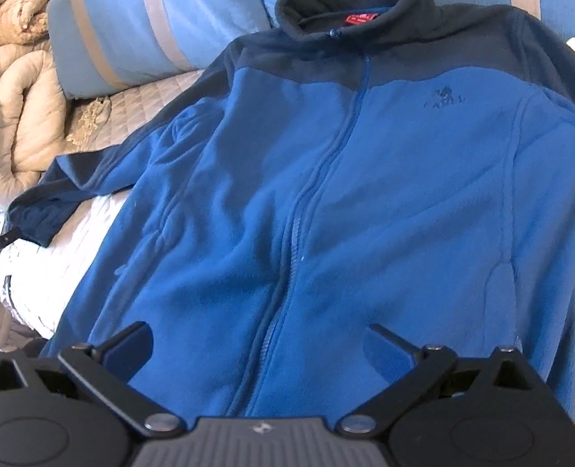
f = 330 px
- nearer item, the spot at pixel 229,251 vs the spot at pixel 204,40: The spot at pixel 229,251
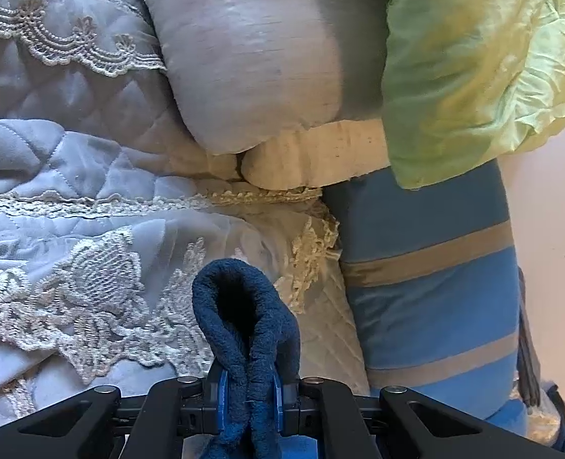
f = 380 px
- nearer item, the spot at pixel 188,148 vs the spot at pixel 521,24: The spot at pixel 521,24
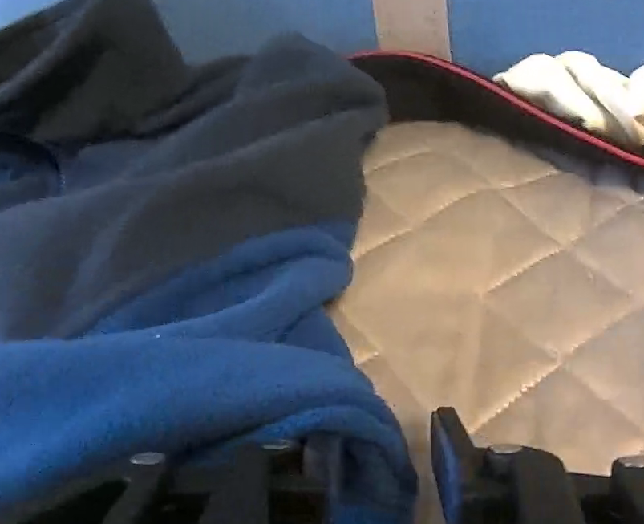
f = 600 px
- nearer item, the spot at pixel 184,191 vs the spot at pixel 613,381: The spot at pixel 613,381
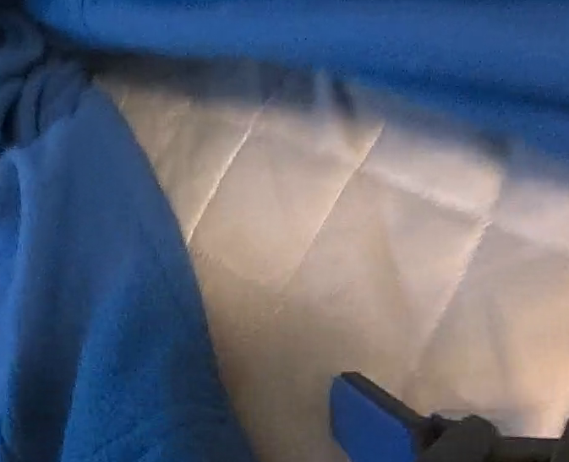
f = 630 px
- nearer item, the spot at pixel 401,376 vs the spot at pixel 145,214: The spot at pixel 401,376
